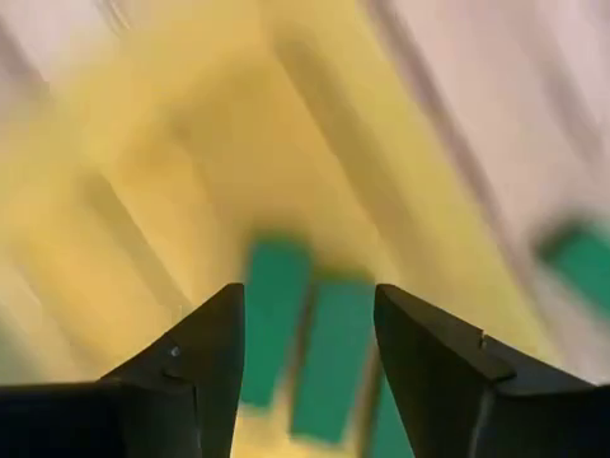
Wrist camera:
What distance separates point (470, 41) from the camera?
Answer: 14.8 cm.
